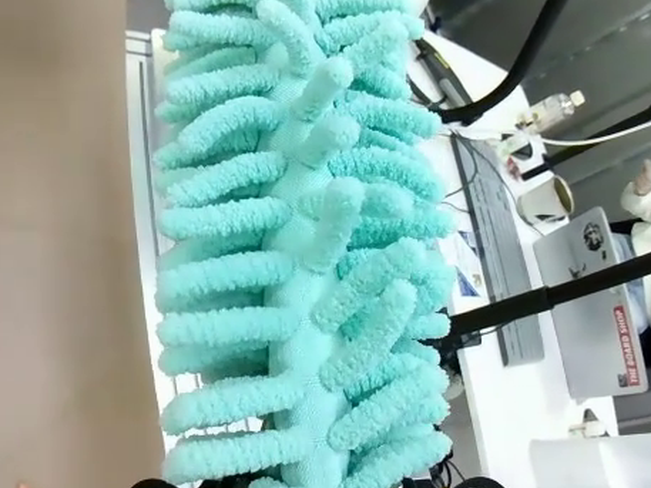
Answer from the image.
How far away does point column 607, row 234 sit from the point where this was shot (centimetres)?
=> 80.8 cm
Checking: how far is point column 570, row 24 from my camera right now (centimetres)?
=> 207.2 cm
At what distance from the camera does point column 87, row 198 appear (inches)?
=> 18.7 in
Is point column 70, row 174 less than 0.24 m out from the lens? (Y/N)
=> N
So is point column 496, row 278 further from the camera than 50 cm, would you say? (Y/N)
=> Y
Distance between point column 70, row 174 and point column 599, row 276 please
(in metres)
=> 0.503 m
